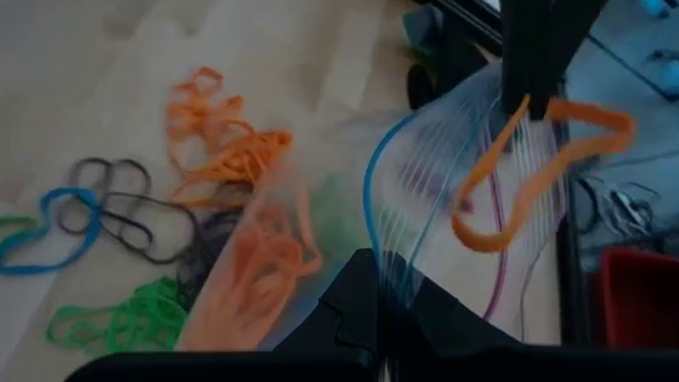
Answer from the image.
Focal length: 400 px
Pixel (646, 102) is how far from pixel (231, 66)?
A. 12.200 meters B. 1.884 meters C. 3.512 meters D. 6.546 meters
C.
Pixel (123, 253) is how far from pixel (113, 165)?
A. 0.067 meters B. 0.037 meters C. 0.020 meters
A.
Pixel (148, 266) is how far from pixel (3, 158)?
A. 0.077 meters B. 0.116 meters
B.
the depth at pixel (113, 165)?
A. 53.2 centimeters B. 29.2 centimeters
B.
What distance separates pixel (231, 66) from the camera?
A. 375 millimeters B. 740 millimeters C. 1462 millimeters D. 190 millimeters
A.
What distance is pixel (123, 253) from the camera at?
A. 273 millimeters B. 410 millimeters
A.
